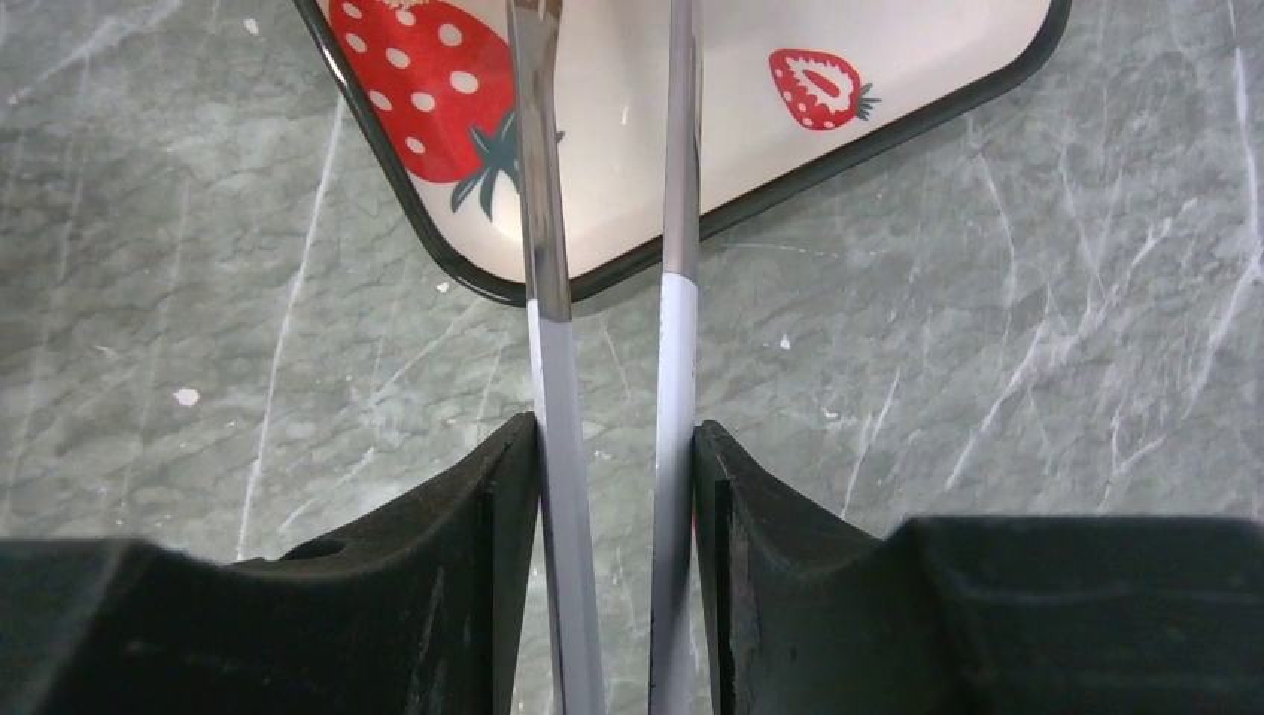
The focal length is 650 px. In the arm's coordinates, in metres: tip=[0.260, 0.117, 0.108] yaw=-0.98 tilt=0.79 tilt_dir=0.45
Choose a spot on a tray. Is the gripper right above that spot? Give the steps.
Tray: at (839, 75)
Where the gripper would land: (594, 379)
Offset right in the image ~ 0.095 m
Offset up in the image ~ 0.117 m
Image right, in the arm's axes = (cos(yaw), sin(yaw)) = (cos(-0.98), sin(-0.98)) = (0.557, -0.830)
Image up, in the arm's axes = (-sin(yaw), cos(yaw)) = (0.830, 0.557)
Move = offset right * image right + offset up * image up = 0.095 * (0.557, -0.830) + 0.117 * (0.830, 0.557) = (0.150, -0.014) m
Goal = tip + move = (0.260, 0.117) + (0.150, -0.014) = (0.410, 0.103) m
Length of the move = sqrt(0.150**2 + (-0.014)**2) = 0.151 m
Lined up (within 0.02 m)? 0.151 >= 0.02, so no
